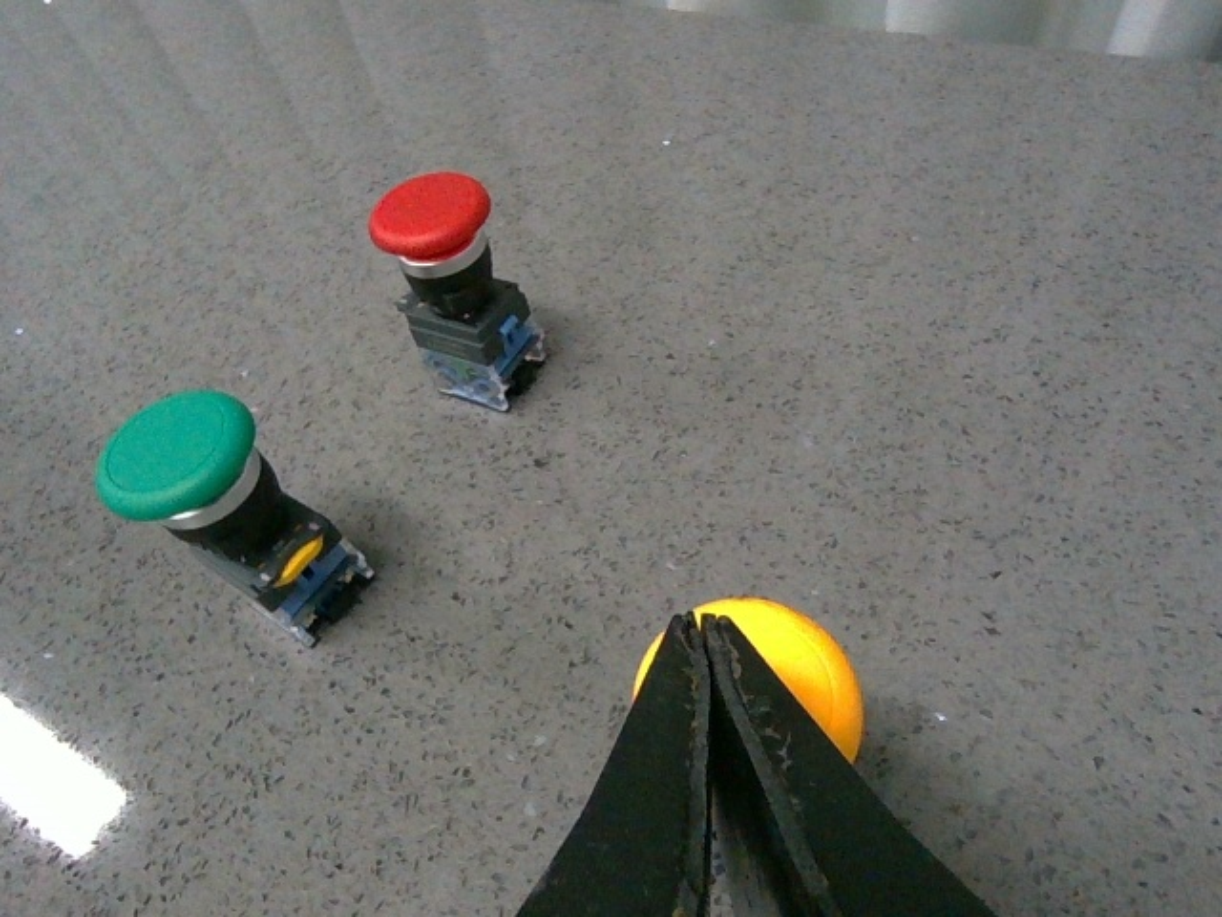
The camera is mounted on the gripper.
Query: Reading the image from its right edge, does the green cap at (x=180, y=453) come later than the red button at (x=430, y=218)?
Result: yes
Query: If the green cap at (x=180, y=453) is pushed straight away from the red button at (x=430, y=218), which way does the green cap at (x=180, y=453) slide in the image, right or left?
Result: left
